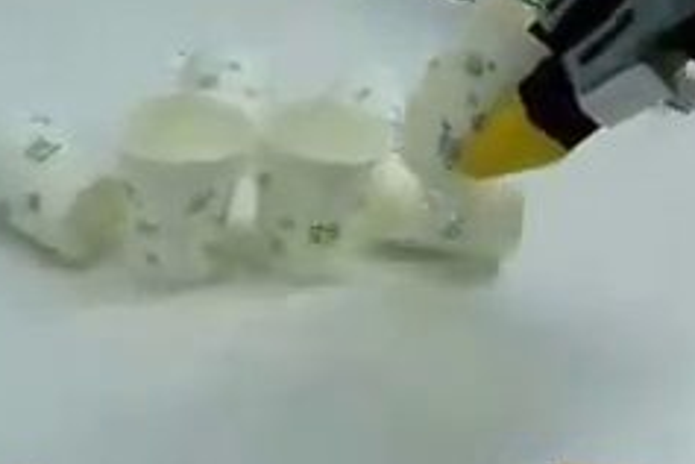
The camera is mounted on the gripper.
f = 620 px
Grasp planning: width of the paper cup located at x=186, y=151? Use a full sentence.
Answer: For the paper cup located at x=186, y=151, the width is 6 cm.
Guess how far the paper cup located at x=186, y=151 is from the lens. Use a full sentence.
Answer: The paper cup located at x=186, y=151 sits 31 cm from the camera.
What is the length of the paper cup located at x=186, y=151 at its widest or tallest, whichever is longer? Use a full sentence.
Answer: The estimated length of the paper cup located at x=186, y=151 is 10 cm.
